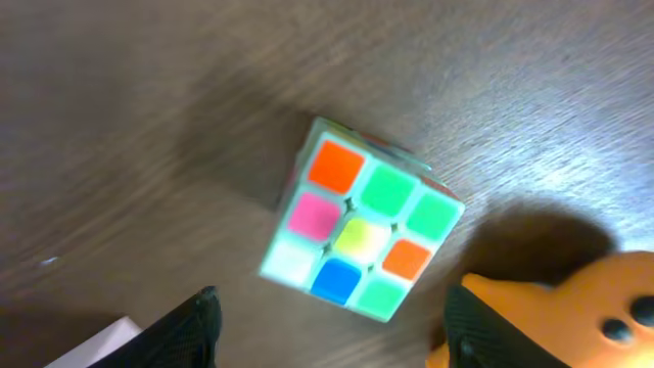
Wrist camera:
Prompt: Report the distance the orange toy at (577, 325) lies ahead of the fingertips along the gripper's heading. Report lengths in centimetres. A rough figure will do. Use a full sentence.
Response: The forward offset of the orange toy at (577, 325) from the gripper's fingertips along the gripper's pointing direction is 4 centimetres.

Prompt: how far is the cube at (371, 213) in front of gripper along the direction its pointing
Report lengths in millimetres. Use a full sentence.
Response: Depth-wise, along the approach, the cube at (371, 213) lies in front of the fingers by 29 millimetres.

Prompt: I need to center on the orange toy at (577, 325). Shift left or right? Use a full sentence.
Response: For alignment with the orange toy at (577, 325), the direction of travel is right.

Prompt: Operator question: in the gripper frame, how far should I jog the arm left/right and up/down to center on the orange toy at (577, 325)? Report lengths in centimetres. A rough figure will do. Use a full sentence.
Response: To line the gripper up with the orange toy at (577, 325) in its own frame, it should move 12 centimetres right and 5 centimetres down.

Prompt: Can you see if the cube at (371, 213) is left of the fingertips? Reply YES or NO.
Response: NO

